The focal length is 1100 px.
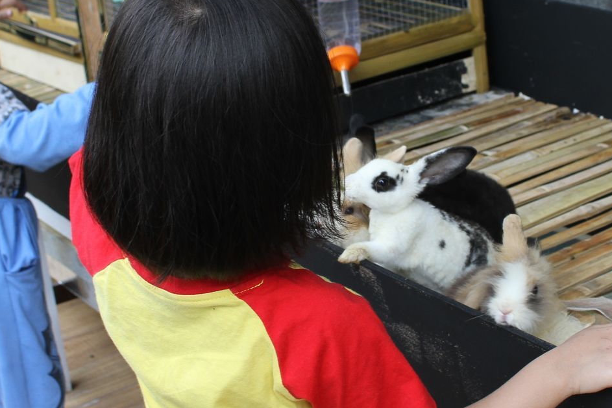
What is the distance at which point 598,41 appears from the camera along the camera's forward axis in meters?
2.84

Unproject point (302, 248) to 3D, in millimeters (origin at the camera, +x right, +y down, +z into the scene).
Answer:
(-3, 44, 1098)

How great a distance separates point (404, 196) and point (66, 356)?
5.71 feet

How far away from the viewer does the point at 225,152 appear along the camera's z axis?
0.99 metres

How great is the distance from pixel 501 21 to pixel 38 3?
1480 millimetres

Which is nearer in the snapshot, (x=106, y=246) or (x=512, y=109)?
(x=106, y=246)

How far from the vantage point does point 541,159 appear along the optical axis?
265 centimetres

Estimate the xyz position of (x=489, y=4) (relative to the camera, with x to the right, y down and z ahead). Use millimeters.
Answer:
(534, -582, 3160)

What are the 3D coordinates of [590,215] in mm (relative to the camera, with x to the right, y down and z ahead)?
(617, 24, 2355)

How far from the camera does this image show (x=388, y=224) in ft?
6.02

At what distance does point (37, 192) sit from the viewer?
288 cm

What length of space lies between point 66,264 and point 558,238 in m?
1.47

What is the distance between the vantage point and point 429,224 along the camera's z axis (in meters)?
1.86

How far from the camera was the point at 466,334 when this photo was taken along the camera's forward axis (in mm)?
1449

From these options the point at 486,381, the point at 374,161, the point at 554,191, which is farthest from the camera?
the point at 554,191

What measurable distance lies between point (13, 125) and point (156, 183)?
111 cm

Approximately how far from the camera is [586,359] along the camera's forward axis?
1.17 meters

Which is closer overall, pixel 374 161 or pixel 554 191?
pixel 374 161

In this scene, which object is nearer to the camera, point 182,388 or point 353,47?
point 182,388

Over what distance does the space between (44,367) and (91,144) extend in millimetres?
1422

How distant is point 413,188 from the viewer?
6.03ft

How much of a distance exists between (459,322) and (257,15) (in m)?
0.63

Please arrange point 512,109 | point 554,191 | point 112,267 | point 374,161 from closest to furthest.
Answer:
point 112,267
point 374,161
point 554,191
point 512,109
